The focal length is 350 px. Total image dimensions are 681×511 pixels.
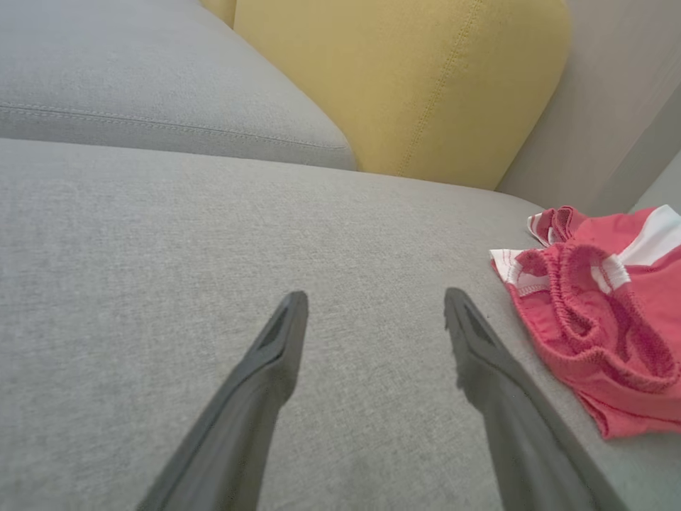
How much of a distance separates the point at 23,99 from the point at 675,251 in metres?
0.605

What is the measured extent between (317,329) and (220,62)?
23.39 inches

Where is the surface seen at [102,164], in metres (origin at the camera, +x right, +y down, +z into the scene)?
(-0.166, -0.064, 0.256)

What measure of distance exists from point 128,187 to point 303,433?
19.1 cm

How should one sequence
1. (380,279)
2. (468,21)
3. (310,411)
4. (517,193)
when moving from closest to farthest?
(310,411), (380,279), (468,21), (517,193)

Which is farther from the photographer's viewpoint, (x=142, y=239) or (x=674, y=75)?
(x=674, y=75)

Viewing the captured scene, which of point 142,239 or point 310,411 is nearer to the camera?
point 310,411

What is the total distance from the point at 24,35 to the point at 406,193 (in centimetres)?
51.4

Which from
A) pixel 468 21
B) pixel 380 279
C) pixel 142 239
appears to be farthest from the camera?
pixel 468 21

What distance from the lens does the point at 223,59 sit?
63.9cm

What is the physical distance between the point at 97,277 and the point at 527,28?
628mm

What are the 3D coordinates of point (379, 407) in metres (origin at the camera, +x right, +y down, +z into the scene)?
(0.017, 0.067, 0.148)

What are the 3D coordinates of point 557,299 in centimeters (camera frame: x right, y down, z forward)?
(14.3, 2.9, 21.3)

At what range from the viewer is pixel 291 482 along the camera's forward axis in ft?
0.385

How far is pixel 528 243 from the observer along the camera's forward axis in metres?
0.360

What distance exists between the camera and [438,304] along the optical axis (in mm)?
216

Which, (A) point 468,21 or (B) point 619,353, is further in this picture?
(A) point 468,21

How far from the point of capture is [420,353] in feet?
0.591

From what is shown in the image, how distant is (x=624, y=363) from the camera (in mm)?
174

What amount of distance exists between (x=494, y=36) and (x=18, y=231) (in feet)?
1.913

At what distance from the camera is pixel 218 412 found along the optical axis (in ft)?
0.218

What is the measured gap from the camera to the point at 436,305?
8.48 inches

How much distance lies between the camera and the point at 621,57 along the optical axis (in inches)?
21.59
